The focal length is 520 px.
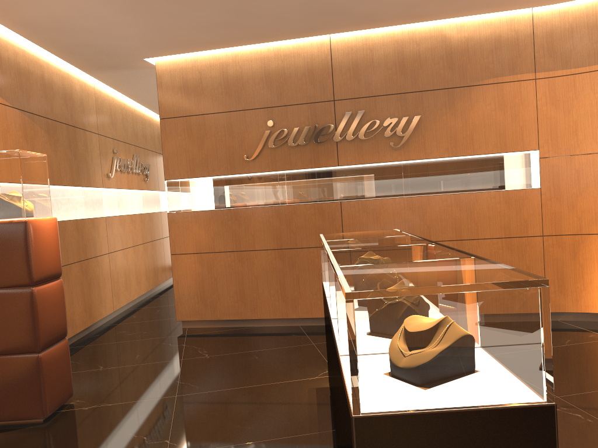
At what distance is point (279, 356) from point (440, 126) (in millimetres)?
3002

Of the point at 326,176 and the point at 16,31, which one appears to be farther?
the point at 326,176

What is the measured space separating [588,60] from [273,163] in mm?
3487

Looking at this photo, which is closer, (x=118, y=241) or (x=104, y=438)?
(x=104, y=438)

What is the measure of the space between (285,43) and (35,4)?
2.61 meters

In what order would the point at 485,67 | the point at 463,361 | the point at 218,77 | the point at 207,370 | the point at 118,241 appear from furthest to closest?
1. the point at 118,241
2. the point at 218,77
3. the point at 485,67
4. the point at 207,370
5. the point at 463,361

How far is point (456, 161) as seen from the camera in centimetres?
567

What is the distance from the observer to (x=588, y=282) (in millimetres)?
5427

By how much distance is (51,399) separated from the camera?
3842mm

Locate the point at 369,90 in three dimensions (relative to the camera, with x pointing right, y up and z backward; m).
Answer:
(0.80, 1.50, -5.80)

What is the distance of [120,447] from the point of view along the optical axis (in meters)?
3.31

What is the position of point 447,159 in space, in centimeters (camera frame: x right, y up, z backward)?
(163, 71, -569)

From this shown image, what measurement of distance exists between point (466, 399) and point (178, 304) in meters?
5.28

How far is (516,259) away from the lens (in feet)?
18.4

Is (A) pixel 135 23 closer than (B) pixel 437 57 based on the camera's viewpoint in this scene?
Yes

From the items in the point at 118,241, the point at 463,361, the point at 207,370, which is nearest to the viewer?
the point at 463,361

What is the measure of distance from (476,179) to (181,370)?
11.9ft

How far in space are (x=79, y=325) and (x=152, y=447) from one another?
11.1 feet

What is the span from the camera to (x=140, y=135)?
29.8 ft

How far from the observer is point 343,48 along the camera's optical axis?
5832mm

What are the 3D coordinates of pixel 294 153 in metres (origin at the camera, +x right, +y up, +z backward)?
(-0.06, 0.82, -6.01)

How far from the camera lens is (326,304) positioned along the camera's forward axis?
3.33 m

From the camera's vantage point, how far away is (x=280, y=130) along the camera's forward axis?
5.98m
